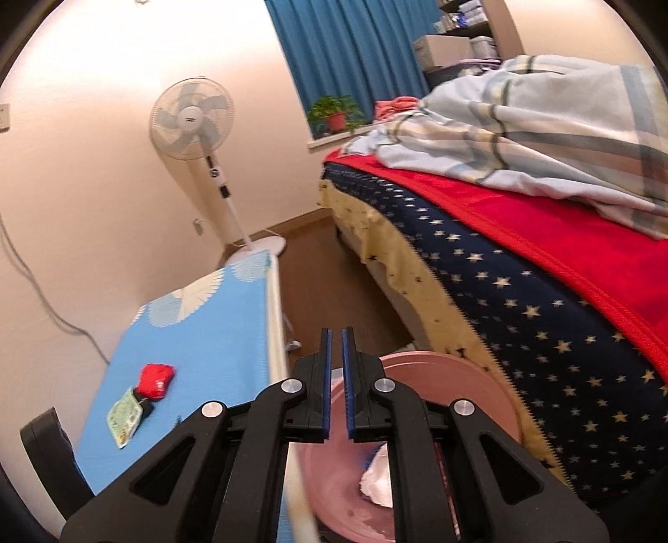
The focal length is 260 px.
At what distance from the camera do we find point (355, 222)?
730 mm

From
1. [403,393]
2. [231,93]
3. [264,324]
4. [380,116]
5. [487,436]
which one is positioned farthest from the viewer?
[380,116]

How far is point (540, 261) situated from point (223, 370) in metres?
0.41

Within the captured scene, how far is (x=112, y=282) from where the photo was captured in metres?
0.52

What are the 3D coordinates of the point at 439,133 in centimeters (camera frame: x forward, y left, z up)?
(39.2, -19.4, 25.9)

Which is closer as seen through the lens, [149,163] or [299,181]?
[149,163]

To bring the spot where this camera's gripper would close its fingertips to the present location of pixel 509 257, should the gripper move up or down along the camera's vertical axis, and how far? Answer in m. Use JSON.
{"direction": "up", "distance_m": 0.052}

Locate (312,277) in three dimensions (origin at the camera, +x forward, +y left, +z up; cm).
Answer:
(114.4, 9.2, -1.2)

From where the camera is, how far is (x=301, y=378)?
8.6 cm

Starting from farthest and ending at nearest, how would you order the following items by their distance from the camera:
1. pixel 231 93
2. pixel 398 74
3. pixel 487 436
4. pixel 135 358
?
pixel 398 74 > pixel 231 93 > pixel 135 358 > pixel 487 436

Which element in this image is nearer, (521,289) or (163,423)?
(521,289)

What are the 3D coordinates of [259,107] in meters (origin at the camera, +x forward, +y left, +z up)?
(1.234, 0.436, 0.984)

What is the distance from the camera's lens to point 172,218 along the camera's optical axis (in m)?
1.00

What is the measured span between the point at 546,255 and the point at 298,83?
221.7cm

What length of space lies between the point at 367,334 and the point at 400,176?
50.3 cm

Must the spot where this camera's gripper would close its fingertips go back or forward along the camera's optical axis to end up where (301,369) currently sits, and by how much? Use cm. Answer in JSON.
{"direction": "back", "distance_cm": 3.8}

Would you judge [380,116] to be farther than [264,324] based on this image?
Yes

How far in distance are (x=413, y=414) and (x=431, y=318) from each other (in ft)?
1.11

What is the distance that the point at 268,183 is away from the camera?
4.852 ft

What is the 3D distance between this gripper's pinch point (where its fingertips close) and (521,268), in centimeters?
16.8

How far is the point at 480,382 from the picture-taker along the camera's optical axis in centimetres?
25.7

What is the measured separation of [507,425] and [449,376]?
0.11m

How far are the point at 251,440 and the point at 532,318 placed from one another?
0.20 m

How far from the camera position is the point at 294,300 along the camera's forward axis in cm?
104.4

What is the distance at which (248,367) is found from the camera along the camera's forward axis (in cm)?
32.5

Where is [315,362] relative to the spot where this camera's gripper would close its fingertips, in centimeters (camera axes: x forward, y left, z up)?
(-3.5, 0.8, 0.3)

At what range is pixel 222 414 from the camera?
0.206 ft
